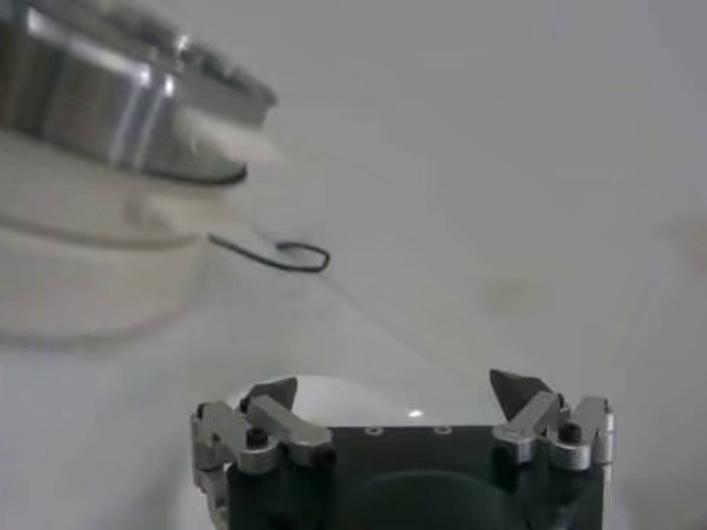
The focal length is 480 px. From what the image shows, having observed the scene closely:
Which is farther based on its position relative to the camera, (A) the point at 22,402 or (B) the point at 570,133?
(B) the point at 570,133

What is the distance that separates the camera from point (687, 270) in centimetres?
49.4

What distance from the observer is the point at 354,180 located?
2.074ft

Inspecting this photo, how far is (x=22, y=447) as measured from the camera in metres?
0.260

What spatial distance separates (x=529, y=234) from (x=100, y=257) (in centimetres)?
45.6

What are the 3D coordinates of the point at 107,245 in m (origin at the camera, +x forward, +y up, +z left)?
(0.402, 0.016, 0.202)

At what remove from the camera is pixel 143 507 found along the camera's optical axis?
28.0cm

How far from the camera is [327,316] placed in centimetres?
58.9

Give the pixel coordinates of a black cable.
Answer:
(297,270)

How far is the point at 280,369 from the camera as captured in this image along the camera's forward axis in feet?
1.504

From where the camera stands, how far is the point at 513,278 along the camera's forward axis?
58.3 cm

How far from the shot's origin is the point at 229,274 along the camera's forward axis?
1.633 ft

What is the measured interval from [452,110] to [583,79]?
153 millimetres

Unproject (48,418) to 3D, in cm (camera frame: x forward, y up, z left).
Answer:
(27.8, -8.7, 17.4)

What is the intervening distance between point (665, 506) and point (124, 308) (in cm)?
59.6

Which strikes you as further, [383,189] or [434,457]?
[383,189]

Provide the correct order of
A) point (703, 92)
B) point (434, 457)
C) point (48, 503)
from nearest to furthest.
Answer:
point (434, 457) < point (48, 503) < point (703, 92)

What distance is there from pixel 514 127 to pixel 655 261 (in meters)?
0.224
